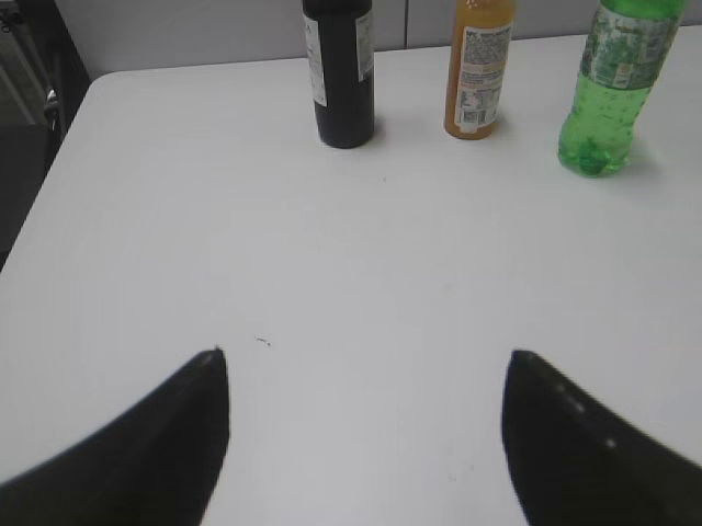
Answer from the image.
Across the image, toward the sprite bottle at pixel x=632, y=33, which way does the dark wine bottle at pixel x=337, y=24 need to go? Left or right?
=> right
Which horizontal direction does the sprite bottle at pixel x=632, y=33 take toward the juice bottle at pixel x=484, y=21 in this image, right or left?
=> left
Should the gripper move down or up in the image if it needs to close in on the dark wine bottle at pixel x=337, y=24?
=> up
